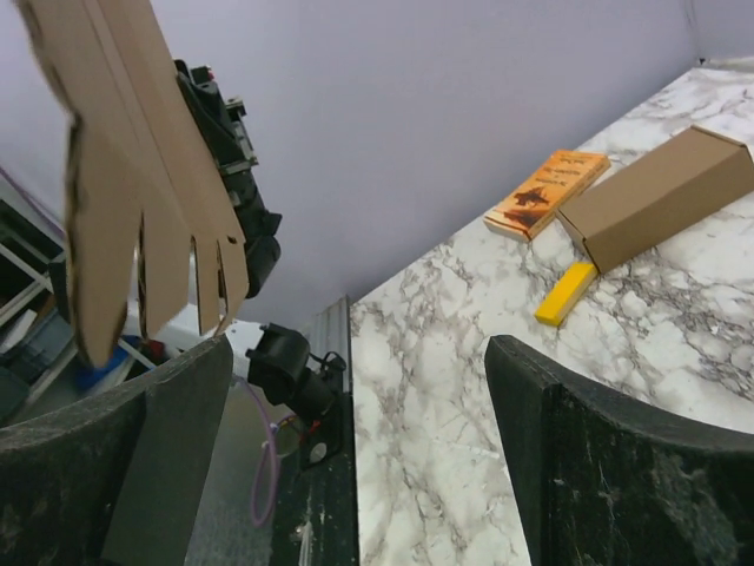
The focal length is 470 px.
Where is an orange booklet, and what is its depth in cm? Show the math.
Position in the image: (567, 173)
Endpoints: (501, 233), (591, 153)
Size in pixels = √((591 − 501)² + (233 − 153)²) = 120 px
True size ≈ 18.2 cm
Depth = focal length × true size / size in pixels = 470 × 18.2 / 120 = 71.3 cm
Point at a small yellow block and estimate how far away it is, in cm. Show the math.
Position in the image: (580, 276)
Endpoints: (543, 323), (589, 263)
Size in pixels = √((589 − 543)² + (323 − 263)²) = 76 px
True size ≈ 9.2 cm
Depth = focal length × true size / size in pixels = 470 × 9.2 / 76 = 56.9 cm
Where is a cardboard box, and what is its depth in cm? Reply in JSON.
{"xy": [700, 171], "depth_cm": 47.9}
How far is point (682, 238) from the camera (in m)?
0.50
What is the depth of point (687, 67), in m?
0.78
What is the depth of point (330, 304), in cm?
94.9
